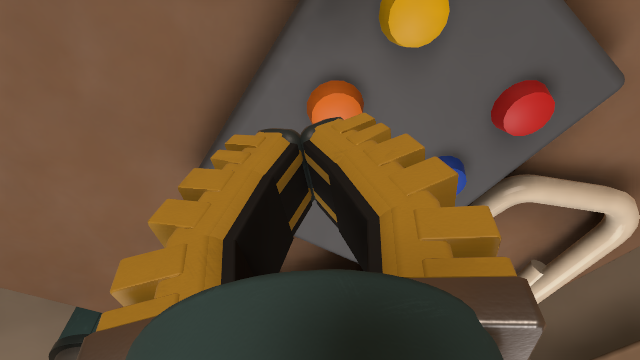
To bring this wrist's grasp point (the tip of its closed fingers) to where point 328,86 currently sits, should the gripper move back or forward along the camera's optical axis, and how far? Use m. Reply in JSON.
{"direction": "forward", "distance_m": 0.061}

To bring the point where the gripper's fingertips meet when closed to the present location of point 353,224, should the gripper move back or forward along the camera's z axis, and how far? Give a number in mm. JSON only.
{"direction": "back", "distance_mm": 27}

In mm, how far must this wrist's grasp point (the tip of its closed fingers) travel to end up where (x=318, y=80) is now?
82

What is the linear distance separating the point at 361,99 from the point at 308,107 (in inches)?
1.18

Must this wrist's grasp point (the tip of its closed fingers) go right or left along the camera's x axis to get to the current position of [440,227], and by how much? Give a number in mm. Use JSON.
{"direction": "right", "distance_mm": 29}

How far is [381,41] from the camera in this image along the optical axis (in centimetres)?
17.0

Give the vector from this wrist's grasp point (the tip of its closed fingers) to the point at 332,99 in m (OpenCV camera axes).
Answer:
(0.011, -0.041, 0.058)

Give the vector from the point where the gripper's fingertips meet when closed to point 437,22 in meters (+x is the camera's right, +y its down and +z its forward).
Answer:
(0.058, -0.071, 0.035)

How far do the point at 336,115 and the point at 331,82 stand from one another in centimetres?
1.8

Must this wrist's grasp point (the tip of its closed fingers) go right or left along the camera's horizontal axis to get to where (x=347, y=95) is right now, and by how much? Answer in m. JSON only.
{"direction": "right", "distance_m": 0.019}

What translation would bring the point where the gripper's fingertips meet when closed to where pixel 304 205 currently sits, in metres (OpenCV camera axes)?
(-0.001, 0.011, 0.002)

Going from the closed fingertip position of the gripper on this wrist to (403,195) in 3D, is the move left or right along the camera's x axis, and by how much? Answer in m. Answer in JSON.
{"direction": "right", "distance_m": 0.024}

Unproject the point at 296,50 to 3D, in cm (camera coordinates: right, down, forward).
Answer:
(-1.2, -6.6, 17.1)

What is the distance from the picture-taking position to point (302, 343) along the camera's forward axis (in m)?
0.04

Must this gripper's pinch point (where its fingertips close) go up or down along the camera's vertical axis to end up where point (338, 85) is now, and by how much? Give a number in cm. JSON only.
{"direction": "up", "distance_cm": 4.9}

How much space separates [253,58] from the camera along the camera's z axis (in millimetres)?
200

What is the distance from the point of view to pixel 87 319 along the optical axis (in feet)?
2.00

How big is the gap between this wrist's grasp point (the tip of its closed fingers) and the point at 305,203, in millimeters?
10

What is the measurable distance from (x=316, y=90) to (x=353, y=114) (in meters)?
0.02

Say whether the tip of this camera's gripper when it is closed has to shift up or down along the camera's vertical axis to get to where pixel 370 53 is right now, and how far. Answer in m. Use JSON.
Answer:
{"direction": "up", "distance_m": 0.064}
